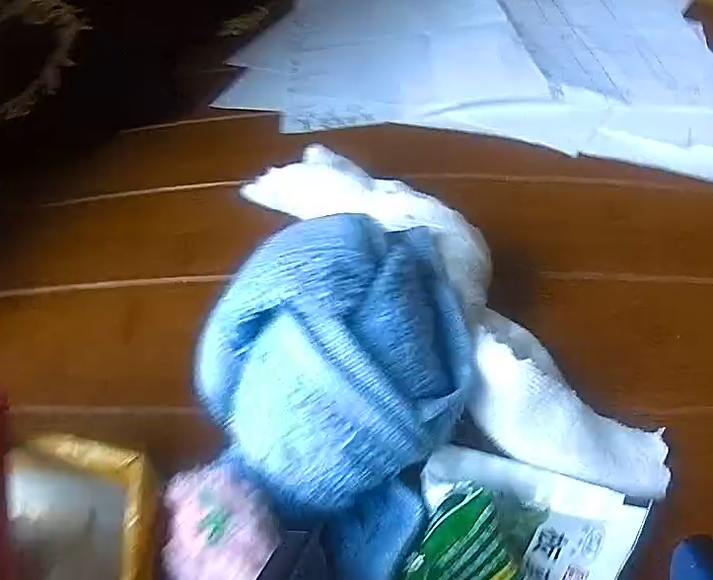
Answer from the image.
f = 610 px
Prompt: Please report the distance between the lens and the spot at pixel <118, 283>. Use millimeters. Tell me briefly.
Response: The spot at pixel <118, 283> sits 256 mm from the camera.

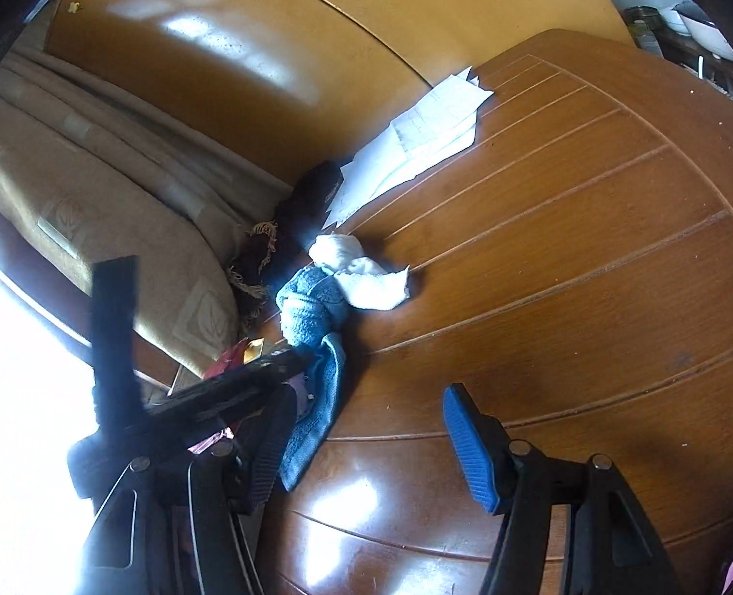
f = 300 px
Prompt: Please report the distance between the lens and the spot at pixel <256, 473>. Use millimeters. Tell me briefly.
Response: The spot at pixel <256, 473> sits 68 mm from the camera.

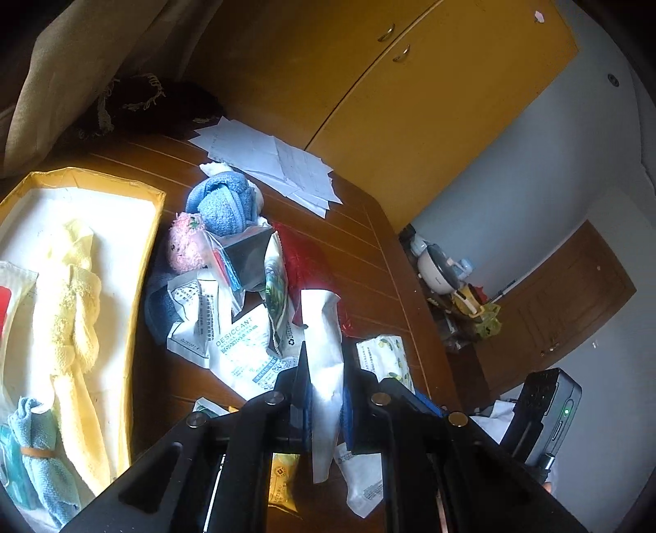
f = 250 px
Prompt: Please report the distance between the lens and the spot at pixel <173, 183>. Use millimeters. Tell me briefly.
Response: The spot at pixel <173, 183> sits 264 mm from the camera.

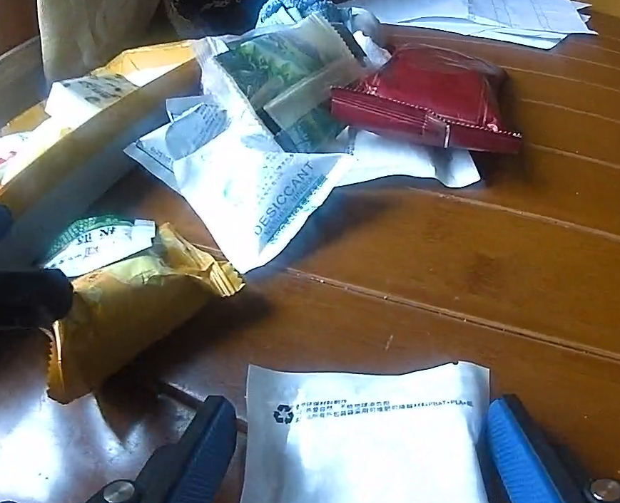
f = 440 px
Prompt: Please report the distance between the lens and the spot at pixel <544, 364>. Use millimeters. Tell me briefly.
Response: The spot at pixel <544, 364> sits 122 mm from the camera.

